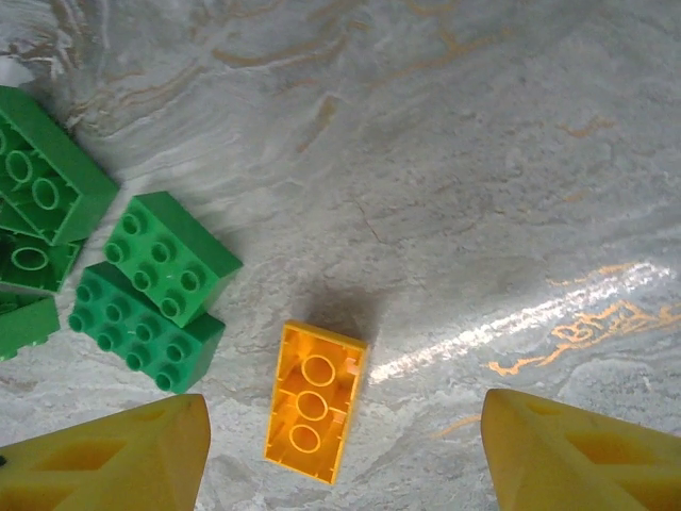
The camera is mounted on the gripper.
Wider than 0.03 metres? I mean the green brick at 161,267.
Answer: yes
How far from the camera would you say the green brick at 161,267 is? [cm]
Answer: 16.9 centimetres
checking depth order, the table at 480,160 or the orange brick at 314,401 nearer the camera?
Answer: the table
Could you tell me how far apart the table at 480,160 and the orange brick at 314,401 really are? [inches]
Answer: 4.3 inches
